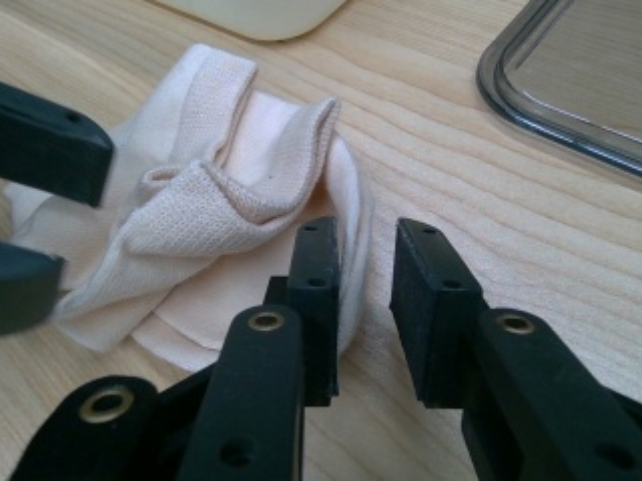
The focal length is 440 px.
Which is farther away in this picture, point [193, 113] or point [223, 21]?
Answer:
point [223, 21]
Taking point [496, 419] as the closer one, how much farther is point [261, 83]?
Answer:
approximately 11.4 cm
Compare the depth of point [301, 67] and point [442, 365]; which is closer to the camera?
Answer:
point [442, 365]
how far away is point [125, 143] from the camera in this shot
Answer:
approximately 12.8 cm
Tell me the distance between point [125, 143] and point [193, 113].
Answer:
approximately 2.2 cm
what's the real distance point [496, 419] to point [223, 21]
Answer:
approximately 18.7 cm
